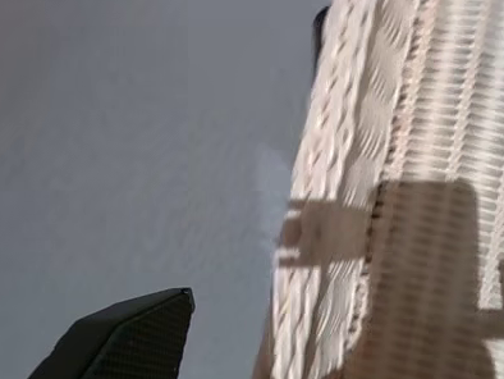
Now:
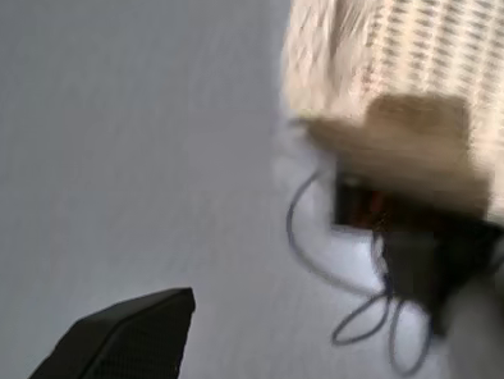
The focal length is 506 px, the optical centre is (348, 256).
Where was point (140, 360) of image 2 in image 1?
on the gripper
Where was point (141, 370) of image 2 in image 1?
on the gripper
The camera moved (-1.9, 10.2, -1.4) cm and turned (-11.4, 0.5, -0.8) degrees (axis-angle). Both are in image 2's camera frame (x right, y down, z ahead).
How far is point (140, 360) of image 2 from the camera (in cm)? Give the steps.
Same point in image 1: it moves with the camera, so can't triangulate
Estimated depth ≈ 8.8 cm
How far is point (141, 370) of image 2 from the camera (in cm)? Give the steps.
Same point in image 1: it moves with the camera, so can't triangulate
Estimated depth ≈ 8.8 cm
